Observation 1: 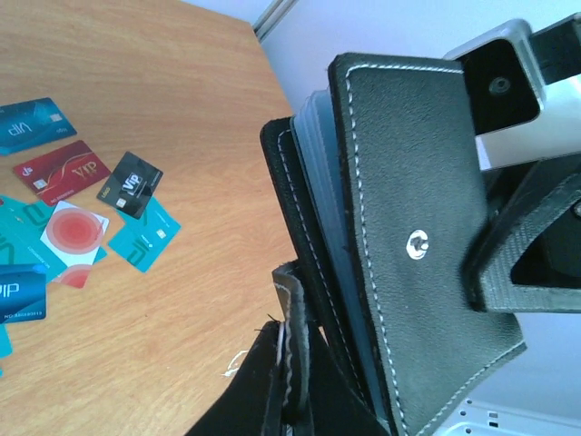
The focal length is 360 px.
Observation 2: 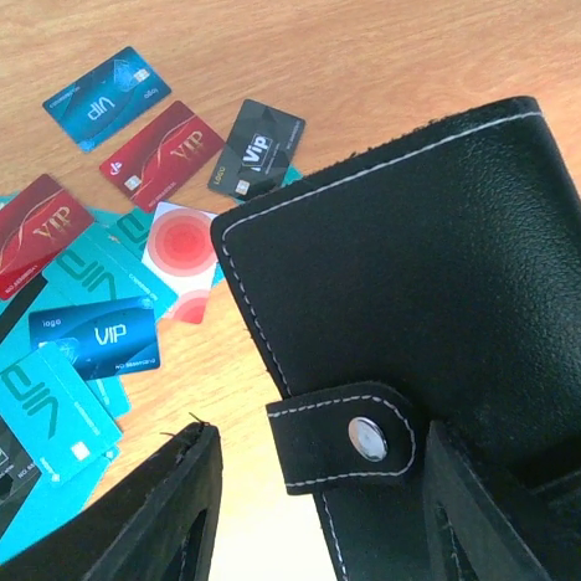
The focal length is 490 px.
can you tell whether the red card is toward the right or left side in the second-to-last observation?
Left.
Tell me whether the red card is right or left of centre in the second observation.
Left.
